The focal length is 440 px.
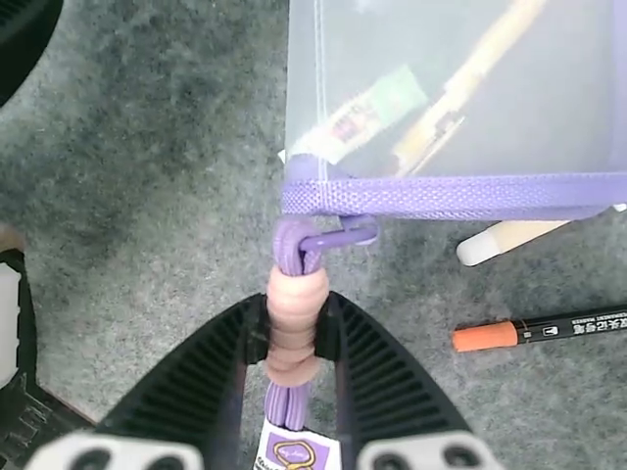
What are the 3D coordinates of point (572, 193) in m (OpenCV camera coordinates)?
(0.070, -0.012, 0.125)

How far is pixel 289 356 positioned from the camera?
0.123 meters

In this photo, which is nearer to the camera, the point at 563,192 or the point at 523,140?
the point at 563,192

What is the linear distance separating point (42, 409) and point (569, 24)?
0.961ft

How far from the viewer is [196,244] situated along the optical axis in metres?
0.197

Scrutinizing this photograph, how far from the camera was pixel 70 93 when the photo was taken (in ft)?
0.619

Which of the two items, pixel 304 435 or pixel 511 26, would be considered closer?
pixel 511 26

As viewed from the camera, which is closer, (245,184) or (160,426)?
(160,426)

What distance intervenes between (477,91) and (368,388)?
0.467ft

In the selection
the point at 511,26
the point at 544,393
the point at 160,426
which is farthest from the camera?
the point at 544,393

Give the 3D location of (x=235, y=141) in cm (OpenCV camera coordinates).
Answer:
(-3.8, -4.1, 19.0)

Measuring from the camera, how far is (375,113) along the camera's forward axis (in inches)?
7.38

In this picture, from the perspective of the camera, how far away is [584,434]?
0.206 m

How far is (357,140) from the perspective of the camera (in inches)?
7.40

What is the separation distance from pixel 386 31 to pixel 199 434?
0.545ft

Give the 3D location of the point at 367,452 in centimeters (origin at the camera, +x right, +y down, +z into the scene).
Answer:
(0.8, 3.7, 7.6)

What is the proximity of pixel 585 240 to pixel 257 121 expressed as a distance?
0.498 ft

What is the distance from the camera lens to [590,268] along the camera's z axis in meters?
0.196

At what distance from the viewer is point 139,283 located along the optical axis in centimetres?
20.0

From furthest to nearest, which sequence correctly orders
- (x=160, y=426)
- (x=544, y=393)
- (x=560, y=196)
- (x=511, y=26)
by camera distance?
1. (x=544, y=393)
2. (x=511, y=26)
3. (x=560, y=196)
4. (x=160, y=426)

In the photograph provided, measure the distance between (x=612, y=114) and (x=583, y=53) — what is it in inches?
1.12

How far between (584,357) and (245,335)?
167 millimetres

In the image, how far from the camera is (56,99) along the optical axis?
18.9 centimetres
